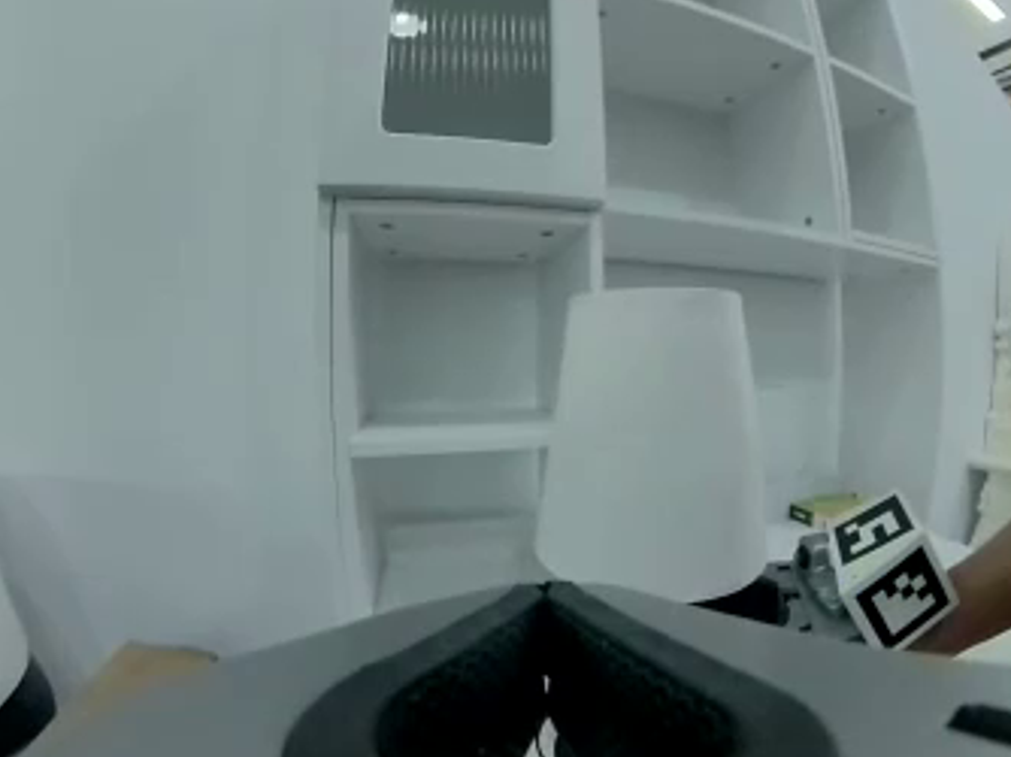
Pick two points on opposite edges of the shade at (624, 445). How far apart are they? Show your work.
Real size ≈ 12.7 cm
Edges: (552, 445), (758, 445)
Apparent size = 758 - 552 = 206 px
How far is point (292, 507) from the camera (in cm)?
46.3
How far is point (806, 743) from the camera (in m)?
0.048
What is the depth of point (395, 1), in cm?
39.2
